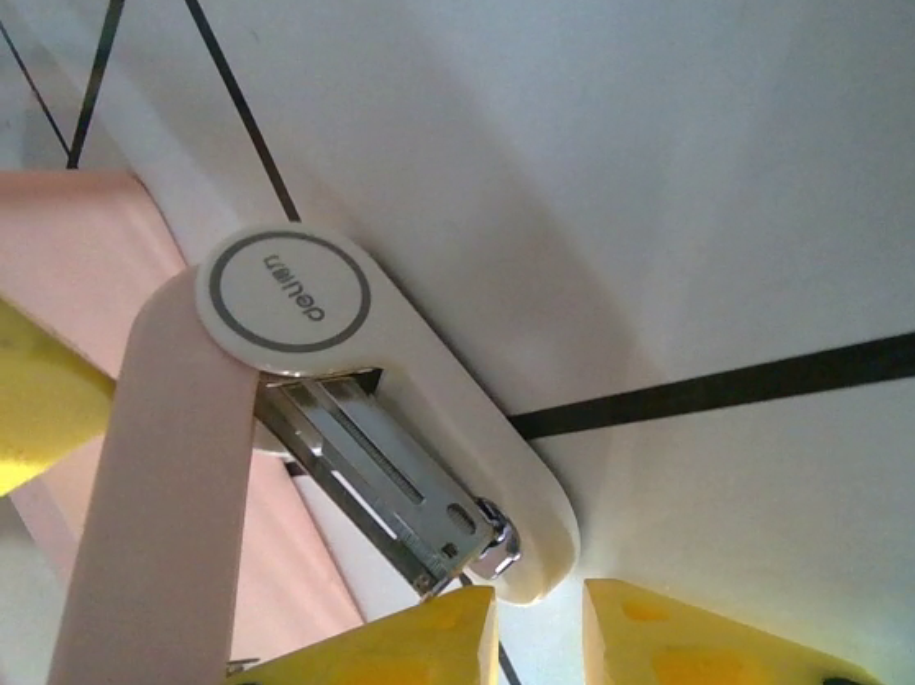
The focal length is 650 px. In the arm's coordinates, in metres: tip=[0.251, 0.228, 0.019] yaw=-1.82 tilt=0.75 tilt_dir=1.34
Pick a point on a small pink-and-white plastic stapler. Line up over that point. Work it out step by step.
Small pink-and-white plastic stapler: at (430, 417)
Where the gripper would land: (538, 616)
Gap right in the picture ≈ -0.017 m
Gap up in the picture ≈ 0.028 m
Picture right, in the arm's axes = (cos(yaw), sin(yaw)) = (cos(-1.82), sin(-1.82)) = (-0.247, -0.969)
Picture up, in the arm's axes = (-sin(yaw), cos(yaw)) = (0.969, -0.247)
Move = gap right * picture right + gap up * picture up = -0.017 * (-0.247, -0.969) + 0.028 * (0.969, -0.247) = (0.031, 0.010) m
Target = tip + move = (0.251, 0.228) + (0.031, 0.010) = (0.282, 0.238) m
Length of the move = sqrt(0.031^2 + 0.010^2) = 0.033 m
Lined up before moving (within 0.02 m)? 0.033 >= 0.02, so no
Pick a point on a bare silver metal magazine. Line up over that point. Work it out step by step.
Bare silver metal magazine: at (386, 471)
Where the gripper would land: (538, 616)
Gap right in the picture ≈ -0.019 m
Gap up in the picture ≈ 0.022 m
Picture right, in the arm's axes = (cos(yaw), sin(yaw)) = (cos(-1.82), sin(-1.82)) = (-0.247, -0.969)
Picture up, in the arm's axes = (-sin(yaw), cos(yaw)) = (0.969, -0.247)
Move = gap right * picture right + gap up * picture up = -0.019 * (-0.247, -0.969) + 0.022 * (0.969, -0.247) = (0.026, 0.013) m
Target = tip + move = (0.251, 0.228) + (0.026, 0.013) = (0.277, 0.241) m
Length of the move = sqrt(0.026^2 + 0.013^2) = 0.029 m
Lined up before moving (within 0.02 m)? 0.029 >= 0.02, so no
